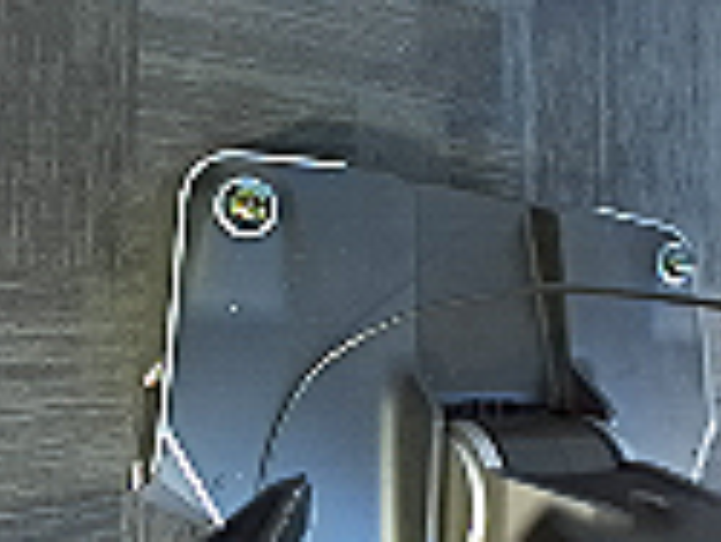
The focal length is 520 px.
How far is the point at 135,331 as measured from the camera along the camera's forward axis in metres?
0.67

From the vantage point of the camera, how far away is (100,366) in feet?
2.14

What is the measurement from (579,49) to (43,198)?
94.7 centimetres

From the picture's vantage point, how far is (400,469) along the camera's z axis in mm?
452

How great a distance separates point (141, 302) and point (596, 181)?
2.724 feet

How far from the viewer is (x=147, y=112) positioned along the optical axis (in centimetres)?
69.3

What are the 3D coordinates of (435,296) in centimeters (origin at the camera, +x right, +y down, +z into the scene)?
(8.1, 2.8, 55.7)

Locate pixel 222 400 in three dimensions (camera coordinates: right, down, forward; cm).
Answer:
(-11.4, 10.7, 42.5)

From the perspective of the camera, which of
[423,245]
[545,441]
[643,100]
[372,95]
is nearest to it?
[545,441]

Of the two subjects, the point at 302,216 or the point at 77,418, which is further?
the point at 77,418

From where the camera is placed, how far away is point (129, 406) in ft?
2.18

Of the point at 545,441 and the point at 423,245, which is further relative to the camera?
the point at 423,245

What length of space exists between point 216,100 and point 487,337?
19.18 inches

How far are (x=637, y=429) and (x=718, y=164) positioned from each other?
831 mm

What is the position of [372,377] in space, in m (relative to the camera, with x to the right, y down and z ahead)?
(0.011, 0.099, 0.475)

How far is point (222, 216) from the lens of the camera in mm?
445

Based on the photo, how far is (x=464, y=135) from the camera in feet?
2.89

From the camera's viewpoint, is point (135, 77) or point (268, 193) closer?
point (268, 193)

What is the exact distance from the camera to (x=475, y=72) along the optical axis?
2.948 ft

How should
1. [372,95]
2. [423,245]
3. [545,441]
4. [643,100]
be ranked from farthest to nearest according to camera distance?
[643,100], [372,95], [423,245], [545,441]

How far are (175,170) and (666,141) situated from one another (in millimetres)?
969

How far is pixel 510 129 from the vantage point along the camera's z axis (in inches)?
36.10

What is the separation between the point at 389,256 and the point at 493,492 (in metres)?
0.23
